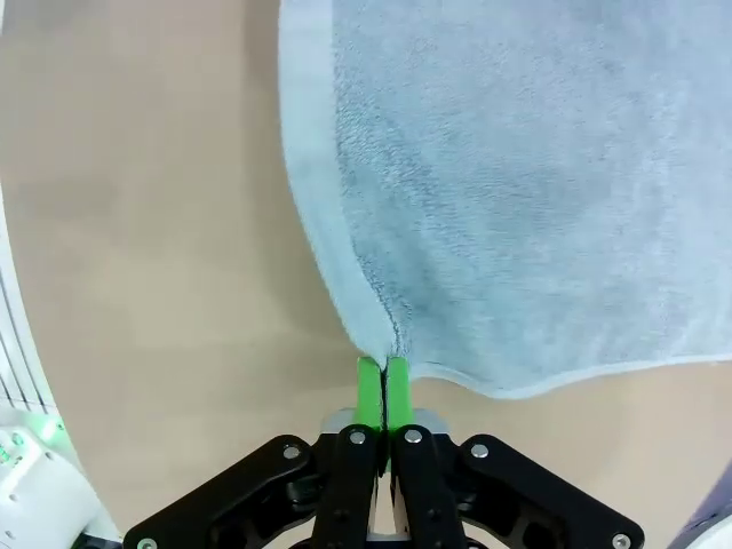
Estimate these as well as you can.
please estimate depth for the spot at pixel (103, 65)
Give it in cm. About 12.8 cm.
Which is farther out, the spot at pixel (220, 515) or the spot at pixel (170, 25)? The spot at pixel (170, 25).
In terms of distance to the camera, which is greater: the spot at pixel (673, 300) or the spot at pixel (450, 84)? The spot at pixel (673, 300).
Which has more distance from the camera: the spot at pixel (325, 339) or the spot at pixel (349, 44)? The spot at pixel (325, 339).
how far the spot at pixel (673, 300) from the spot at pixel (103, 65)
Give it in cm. About 30.9 cm.
